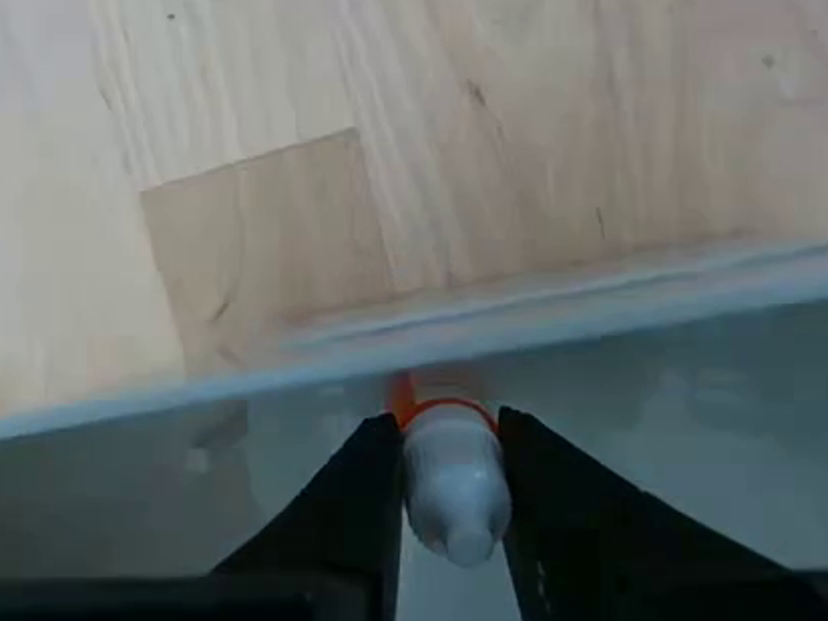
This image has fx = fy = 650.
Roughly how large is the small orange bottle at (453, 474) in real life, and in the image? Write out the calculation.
Real size: about 2.6 cm
Edges: (439, 396), (470, 568)
Size in the image = sqrt((470 - 439)^2 + (568 - 396)^2) = 175 px
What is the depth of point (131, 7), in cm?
12.2
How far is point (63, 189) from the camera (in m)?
0.132
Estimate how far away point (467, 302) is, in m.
0.119
